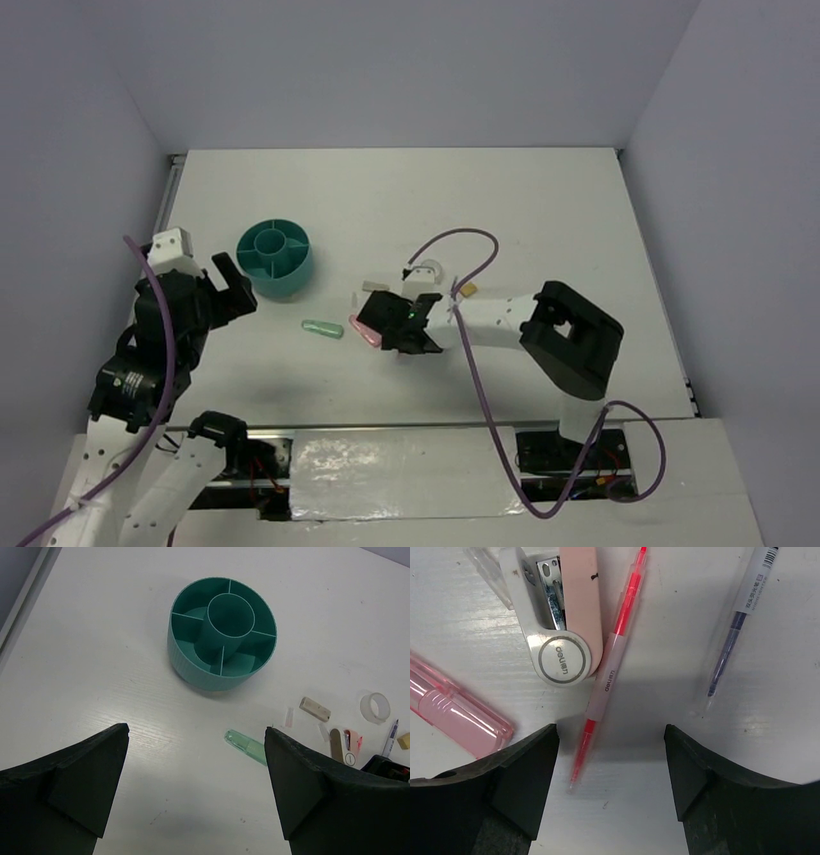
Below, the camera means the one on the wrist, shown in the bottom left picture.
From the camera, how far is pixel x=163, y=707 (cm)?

I'd estimate 38.8 centimetres.

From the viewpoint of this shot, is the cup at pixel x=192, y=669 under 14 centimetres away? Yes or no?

No.

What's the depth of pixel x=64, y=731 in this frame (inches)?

Estimated at 13.8 inches.

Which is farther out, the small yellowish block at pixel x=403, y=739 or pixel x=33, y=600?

The small yellowish block at pixel x=403, y=739 sits farther back.

